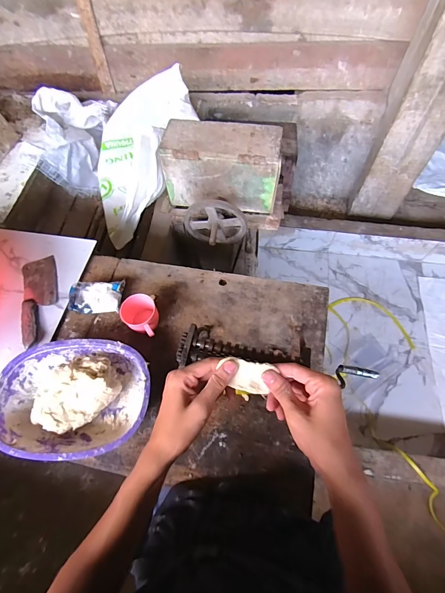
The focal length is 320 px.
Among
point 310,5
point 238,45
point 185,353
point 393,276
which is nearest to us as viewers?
point 185,353

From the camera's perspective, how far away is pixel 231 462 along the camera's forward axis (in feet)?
1.980

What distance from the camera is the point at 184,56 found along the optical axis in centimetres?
145.1

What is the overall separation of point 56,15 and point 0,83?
50.0cm

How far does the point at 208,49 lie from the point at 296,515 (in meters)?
1.710

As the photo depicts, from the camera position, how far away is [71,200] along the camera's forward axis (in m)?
1.457

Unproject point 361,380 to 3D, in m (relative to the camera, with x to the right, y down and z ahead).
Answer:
(0.635, 0.386, 1.468)

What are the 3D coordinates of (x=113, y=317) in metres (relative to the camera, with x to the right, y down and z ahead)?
(-0.259, 0.049, 0.762)

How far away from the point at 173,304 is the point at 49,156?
3.503ft

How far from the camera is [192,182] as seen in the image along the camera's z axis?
102.9 cm

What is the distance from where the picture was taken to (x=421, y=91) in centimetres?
127.6

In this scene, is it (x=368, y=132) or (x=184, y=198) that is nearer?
(x=184, y=198)

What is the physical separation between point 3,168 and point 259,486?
60.60 inches

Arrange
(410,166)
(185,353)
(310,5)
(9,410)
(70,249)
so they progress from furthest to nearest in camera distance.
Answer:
(410,166)
(310,5)
(70,249)
(9,410)
(185,353)

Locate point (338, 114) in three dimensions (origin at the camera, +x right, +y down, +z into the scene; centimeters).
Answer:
(56.5, -89.0, 156.8)

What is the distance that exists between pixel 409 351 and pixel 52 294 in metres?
1.548

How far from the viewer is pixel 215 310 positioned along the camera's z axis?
75.4 centimetres

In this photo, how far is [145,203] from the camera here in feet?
3.727

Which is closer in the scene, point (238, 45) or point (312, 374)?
point (312, 374)

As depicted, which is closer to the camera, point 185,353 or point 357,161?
point 185,353

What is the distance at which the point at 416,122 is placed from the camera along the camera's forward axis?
1381mm

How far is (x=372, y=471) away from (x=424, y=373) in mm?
596

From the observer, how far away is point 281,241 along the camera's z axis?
1760 mm
